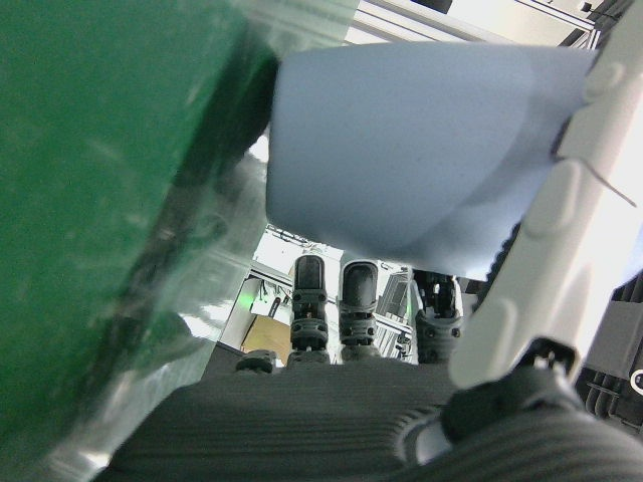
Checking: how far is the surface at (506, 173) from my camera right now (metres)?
0.136

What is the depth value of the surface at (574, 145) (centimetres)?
9.1

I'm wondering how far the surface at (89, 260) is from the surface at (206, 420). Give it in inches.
1.5

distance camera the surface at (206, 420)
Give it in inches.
3.7

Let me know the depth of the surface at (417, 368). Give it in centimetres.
11.5

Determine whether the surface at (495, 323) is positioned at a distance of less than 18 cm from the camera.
Yes.

